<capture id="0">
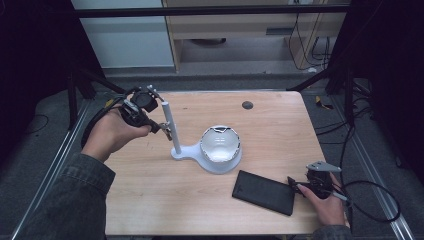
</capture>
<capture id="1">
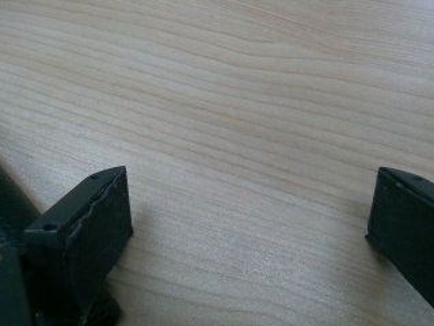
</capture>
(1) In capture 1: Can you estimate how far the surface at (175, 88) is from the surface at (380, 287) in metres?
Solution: approx. 0.106 m
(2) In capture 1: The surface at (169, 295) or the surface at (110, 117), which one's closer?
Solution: the surface at (169, 295)
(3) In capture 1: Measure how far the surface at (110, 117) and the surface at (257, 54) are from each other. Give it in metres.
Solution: approx. 0.072 m
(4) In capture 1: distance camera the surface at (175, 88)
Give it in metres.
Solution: approx. 0.129 m
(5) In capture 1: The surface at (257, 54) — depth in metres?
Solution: approx. 0.138 m
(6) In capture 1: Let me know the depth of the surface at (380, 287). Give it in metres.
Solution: approx. 0.089 m
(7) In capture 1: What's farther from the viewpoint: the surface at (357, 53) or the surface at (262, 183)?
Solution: the surface at (357, 53)
